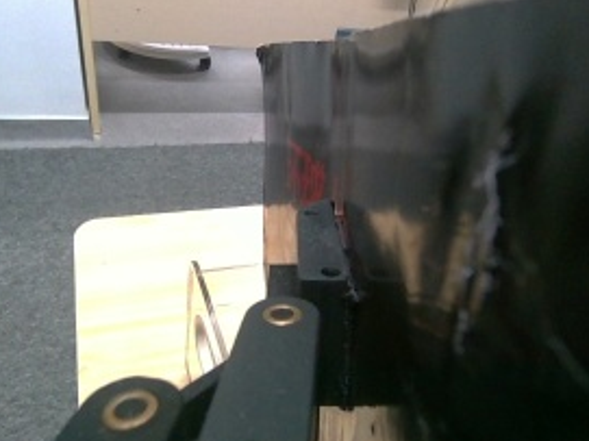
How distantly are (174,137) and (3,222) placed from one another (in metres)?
0.608

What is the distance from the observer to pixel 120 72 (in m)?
1.892

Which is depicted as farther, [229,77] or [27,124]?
[229,77]

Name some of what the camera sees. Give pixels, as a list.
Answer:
- magazine [531,235]

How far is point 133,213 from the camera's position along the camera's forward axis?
4.419 ft

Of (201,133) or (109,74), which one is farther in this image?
(109,74)

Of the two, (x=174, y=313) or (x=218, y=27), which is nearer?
(x=174, y=313)

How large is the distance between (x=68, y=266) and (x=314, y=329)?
4.099ft

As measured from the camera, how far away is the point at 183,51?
194.2 cm

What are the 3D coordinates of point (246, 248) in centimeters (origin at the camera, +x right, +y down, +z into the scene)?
(-5.1, 3.0, 50.6)

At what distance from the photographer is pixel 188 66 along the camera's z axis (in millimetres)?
2036

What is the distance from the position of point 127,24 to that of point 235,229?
1137 millimetres

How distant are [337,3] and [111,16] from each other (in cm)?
70.9

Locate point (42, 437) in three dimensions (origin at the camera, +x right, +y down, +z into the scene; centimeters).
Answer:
(-47.4, 41.0, 89.2)

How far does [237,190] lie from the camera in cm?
149.9

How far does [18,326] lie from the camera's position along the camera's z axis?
1.041m

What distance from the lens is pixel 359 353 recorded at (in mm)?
84

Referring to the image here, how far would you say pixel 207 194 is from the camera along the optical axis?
146.3 cm
